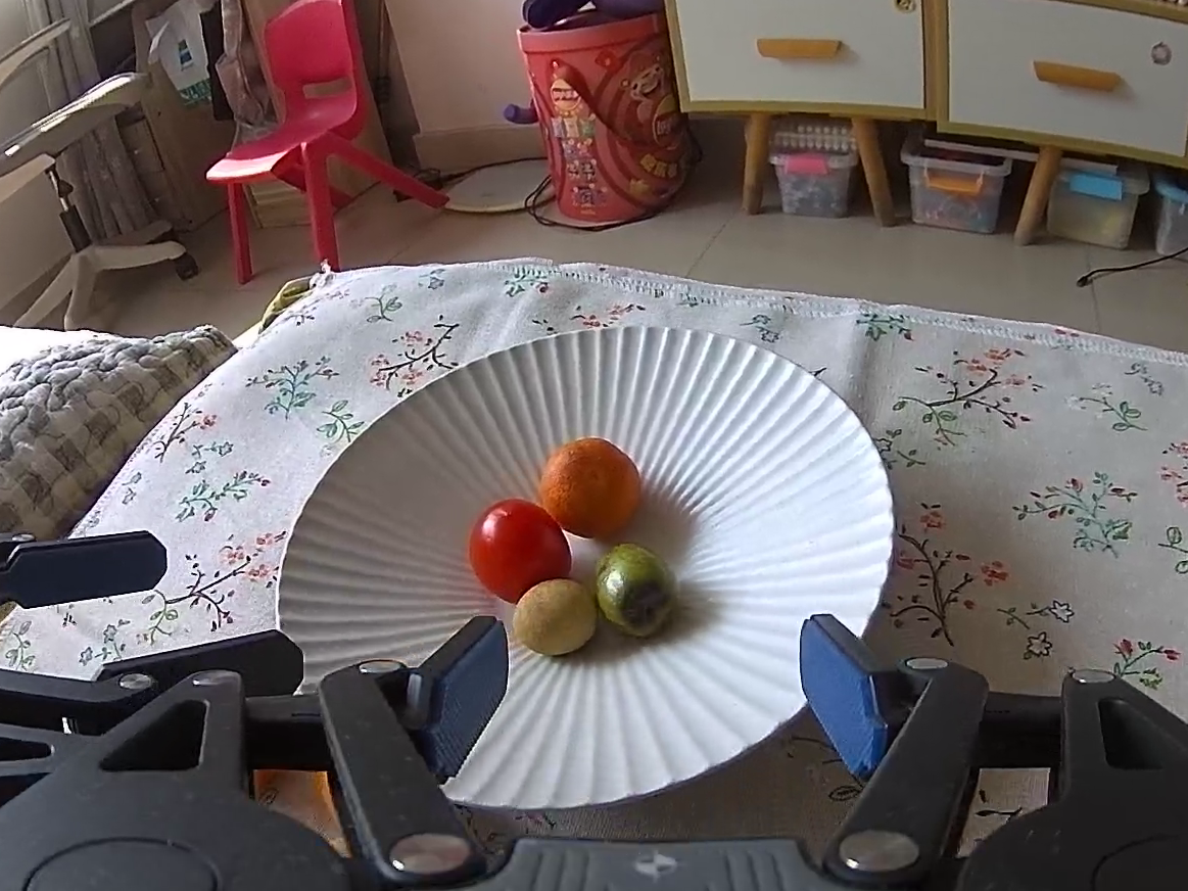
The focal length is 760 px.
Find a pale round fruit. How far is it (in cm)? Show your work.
Location: (554, 618)
Opposite edges: (517, 604), (594, 630)
Span in pixels = sqrt((594 - 517)**2 + (630 - 604)**2) = 81 px
Actual span ~ 2.6 cm
Distance from the camera = focal length * actual span / span in pixels = 760 * 2.6 / 81 = 24.4 cm
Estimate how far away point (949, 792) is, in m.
0.064
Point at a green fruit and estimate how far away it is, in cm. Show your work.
Location: (633, 581)
Opposite edges: (601, 557), (665, 621)
Span in pixels = sqrt((665 - 601)**2 + (621 - 557)**2) = 91 px
Actual span ~ 2.9 cm
Distance from the camera = focal length * actual span / span in pixels = 760 * 2.9 / 91 = 24.2 cm
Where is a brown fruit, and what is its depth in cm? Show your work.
Location: (587, 484)
Opposite edges: (555, 452), (626, 523)
Span in pixels = sqrt((626 - 555)**2 + (523 - 452)**2) = 100 px
Actual span ~ 3.6 cm
Distance from the camera = focal length * actual span / span in pixels = 760 * 3.6 / 100 = 27.4 cm
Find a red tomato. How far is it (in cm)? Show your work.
Location: (514, 550)
Opposite edges: (495, 505), (535, 585)
Span in pixels = sqrt((535 - 495)**2 + (585 - 505)**2) = 89 px
Actual span ~ 3.0 cm
Distance from the camera = focal length * actual span / span in pixels = 760 * 3.0 / 89 = 25.6 cm
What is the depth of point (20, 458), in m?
0.341
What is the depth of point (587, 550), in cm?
27.9
